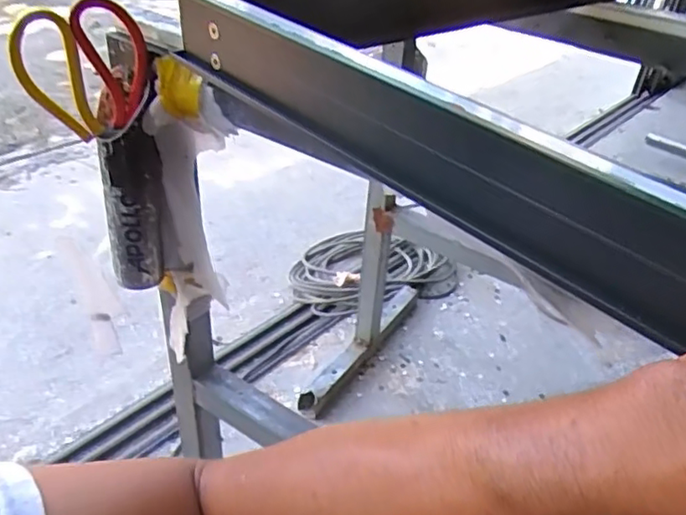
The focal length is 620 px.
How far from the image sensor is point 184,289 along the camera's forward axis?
63.9 cm

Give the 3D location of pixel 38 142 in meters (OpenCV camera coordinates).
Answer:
(-1.039, -0.390, 2.166)

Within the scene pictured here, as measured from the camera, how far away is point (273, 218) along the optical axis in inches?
71.07

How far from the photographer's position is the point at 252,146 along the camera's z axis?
2.302 metres

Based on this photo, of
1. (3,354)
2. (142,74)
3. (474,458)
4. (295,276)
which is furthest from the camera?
(295,276)

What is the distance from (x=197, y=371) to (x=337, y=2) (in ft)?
1.449

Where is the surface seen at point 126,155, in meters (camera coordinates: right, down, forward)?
(-0.186, -0.088, 0.542)

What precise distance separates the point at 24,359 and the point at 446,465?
1.273 meters

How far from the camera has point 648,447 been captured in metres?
0.175

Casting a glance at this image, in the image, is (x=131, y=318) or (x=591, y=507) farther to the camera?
(x=131, y=318)

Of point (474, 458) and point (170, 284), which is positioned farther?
point (170, 284)

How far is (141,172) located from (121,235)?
0.068 metres

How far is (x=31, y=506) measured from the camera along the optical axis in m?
0.241

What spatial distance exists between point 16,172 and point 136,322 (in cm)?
84.2

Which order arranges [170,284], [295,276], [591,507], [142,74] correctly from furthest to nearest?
[295,276] > [170,284] > [142,74] > [591,507]

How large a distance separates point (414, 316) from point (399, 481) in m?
1.155

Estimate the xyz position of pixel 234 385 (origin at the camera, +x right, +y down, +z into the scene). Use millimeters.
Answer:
(-127, 151, 725)

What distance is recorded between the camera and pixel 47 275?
4.969ft

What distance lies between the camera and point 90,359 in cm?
129.7

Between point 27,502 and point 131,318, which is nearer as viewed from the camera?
point 27,502

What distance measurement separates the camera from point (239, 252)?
63.23 inches

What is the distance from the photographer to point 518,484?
0.652 feet

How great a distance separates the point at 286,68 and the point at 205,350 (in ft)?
1.488
